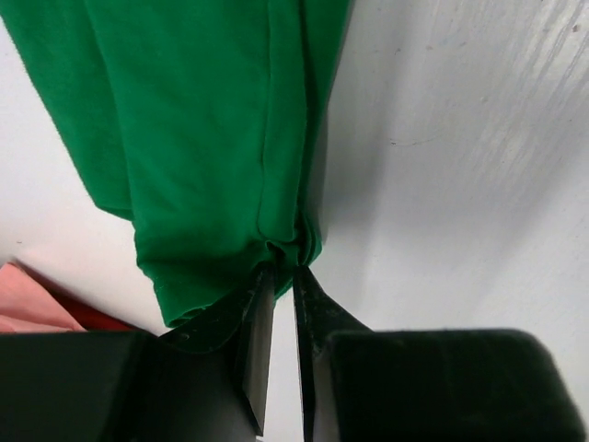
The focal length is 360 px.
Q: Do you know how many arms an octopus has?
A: An octopus has eight arms.
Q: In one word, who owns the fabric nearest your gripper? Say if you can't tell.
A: Unknown
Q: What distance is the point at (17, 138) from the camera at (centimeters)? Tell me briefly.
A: Depth: 19.4 centimetres.
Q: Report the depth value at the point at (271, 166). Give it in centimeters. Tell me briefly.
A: 11.8 centimetres or so.
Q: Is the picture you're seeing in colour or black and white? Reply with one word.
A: Colour
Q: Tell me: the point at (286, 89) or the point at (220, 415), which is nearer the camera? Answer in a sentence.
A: That's the point at (220, 415).
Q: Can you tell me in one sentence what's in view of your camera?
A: My dark gripper fingers are by the end of a folded green cloth on a whitish surface, with a bit of pink and red fabric at the lower left.
